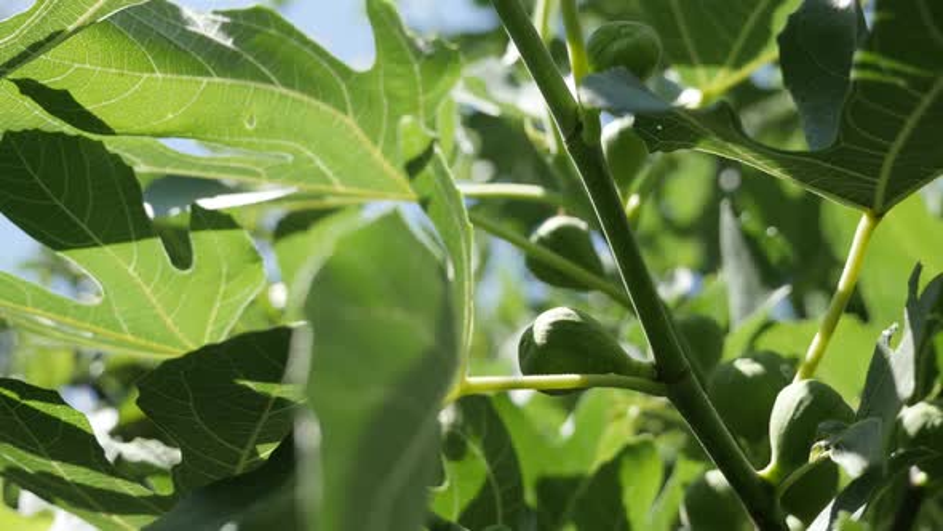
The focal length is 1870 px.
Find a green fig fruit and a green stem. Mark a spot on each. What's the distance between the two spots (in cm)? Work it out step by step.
Green fig fruit: pixel (574, 347), depth ≈ 67.0 cm
Green stem: pixel (553, 384), depth ≈ 66.3 cm
Gap across the image ≈ 1.5 cm
Depth gap = 67.0 − 66.3 = 0.7 cm
Total distance = √(gap across the image² + depth gap²) = √(1.5² + 0.7²) = 1.7 cm
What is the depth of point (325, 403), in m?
0.46
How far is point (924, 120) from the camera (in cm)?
63.9
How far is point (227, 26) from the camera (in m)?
0.78
